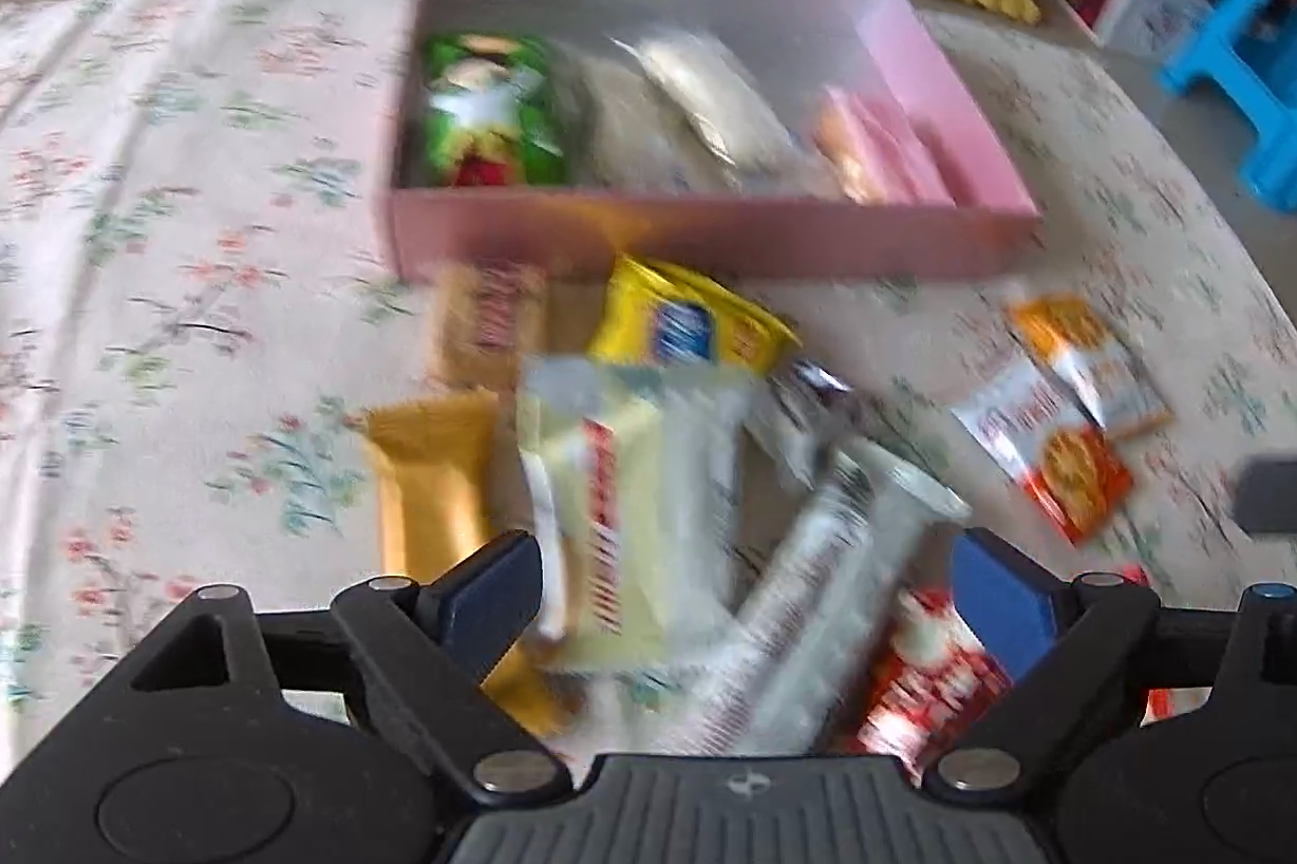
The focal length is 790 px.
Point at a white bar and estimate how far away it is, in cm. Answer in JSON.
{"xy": [636, 486], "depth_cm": 20.4}
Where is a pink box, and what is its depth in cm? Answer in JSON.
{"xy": [710, 245], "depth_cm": 27.3}
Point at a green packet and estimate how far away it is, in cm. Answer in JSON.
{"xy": [483, 127], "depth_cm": 24.2}
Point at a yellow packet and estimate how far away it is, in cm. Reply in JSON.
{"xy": [689, 327], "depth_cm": 24.8}
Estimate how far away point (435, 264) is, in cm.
24.6
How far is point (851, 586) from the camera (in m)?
0.213
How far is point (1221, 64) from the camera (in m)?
1.129
